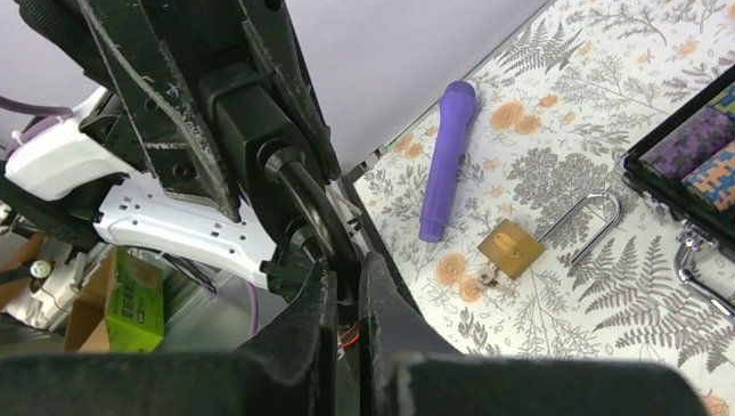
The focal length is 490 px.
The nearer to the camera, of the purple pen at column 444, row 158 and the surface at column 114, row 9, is the surface at column 114, row 9.
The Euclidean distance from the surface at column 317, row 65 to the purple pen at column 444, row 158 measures 26.6cm.
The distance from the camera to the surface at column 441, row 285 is 55.8cm.
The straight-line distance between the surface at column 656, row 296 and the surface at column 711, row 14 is 32.7cm.
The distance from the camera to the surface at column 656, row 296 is 41.2cm.
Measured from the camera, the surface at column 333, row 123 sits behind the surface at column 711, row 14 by 28.9cm.
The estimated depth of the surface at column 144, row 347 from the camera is 85.3cm.
